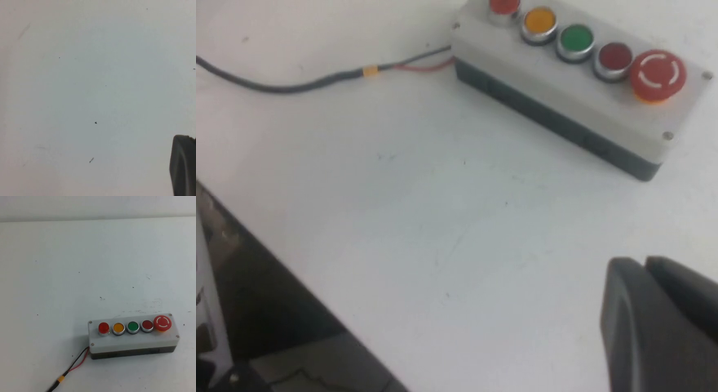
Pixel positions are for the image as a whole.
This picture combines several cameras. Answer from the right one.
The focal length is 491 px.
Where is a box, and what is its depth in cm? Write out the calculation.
Pixel: (579, 91)
Endpoints: (543, 125), (601, 20)
Size in pixels = √((601 − 543)² + (125 − 20)²) = 120 px
Physical size ≈ 9.4 cm
Depth = focal length × physical size ÷ size in pixels = 491 × 9.4 ÷ 120 = 38.5 cm
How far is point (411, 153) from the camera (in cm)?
44.6
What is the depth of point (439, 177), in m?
0.43
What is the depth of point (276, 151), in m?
0.47
